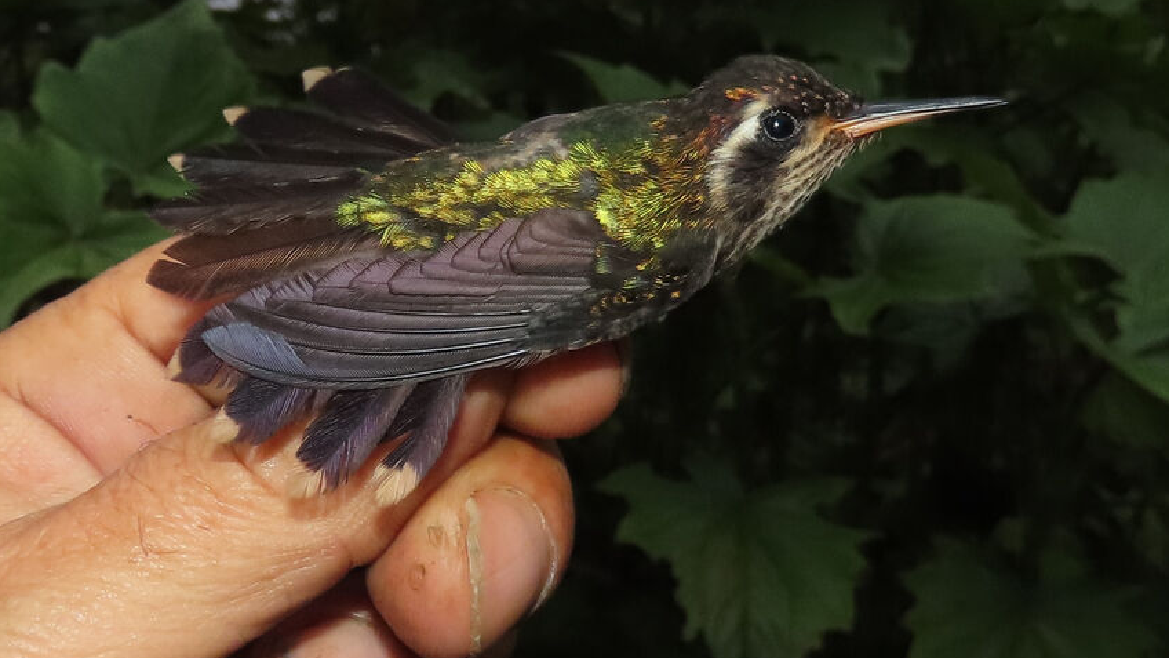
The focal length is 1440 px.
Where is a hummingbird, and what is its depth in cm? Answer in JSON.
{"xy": [472, 246], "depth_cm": 12.9}
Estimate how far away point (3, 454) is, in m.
0.151
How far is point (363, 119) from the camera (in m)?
0.144
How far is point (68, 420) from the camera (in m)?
0.157
